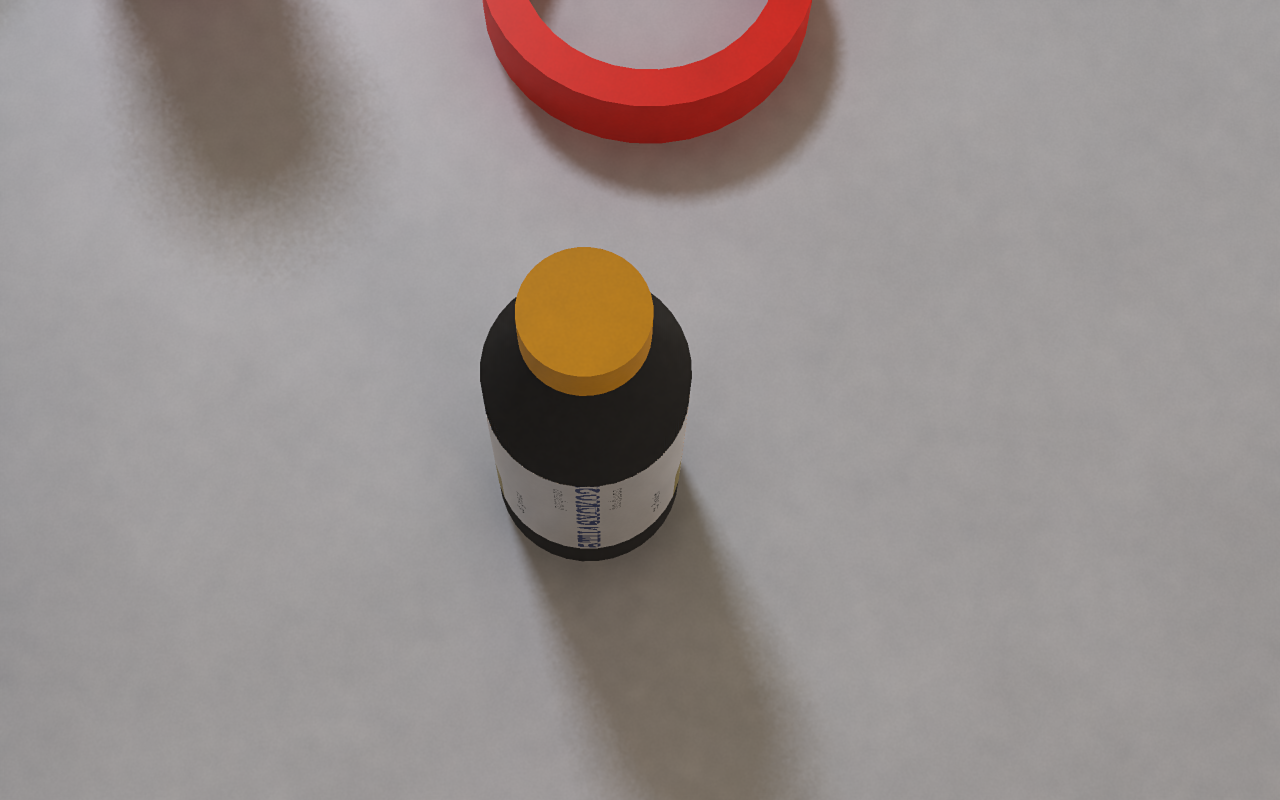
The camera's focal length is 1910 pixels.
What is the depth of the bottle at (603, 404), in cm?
44.0
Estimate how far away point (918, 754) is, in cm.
50.9
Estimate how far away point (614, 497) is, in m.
0.47
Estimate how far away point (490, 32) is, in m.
0.57
